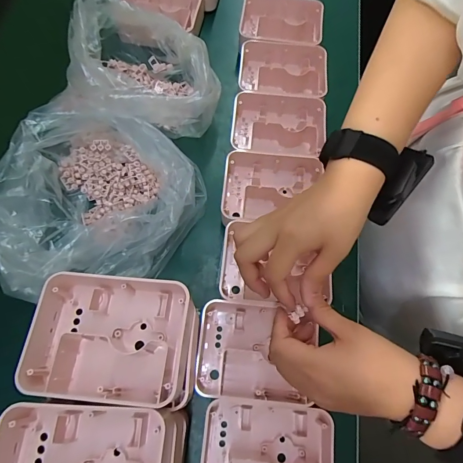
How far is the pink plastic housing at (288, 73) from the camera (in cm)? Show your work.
Opposite edges: (239, 69), (327, 76)
True size ~ 13.5 cm
Size in the image = sqrt((327 - 239)**2 + (76 - 69)**2) = 88 px
Focal length ~ 330 px
Depth = focal length * true size / size in the image = 330 * 13.5 / 88 = 50.6 cm
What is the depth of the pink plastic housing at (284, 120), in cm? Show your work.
Opposite edges: (232, 120), (325, 129)
True size ~ 13.4 cm
Size in the image = sqrt((325 - 232)**2 + (129 - 120)**2) = 93 px
Depth = focal length * true size / size in the image = 330 * 13.4 / 93 = 47.5 cm
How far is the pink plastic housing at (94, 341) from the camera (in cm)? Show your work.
Opposite edges: (25, 342), (196, 342)
True size ~ 14.9 cm
Size in the image = 196 - 25 = 171 px
Depth = focal length * true size / size in the image = 330 * 14.9 / 171 = 28.8 cm
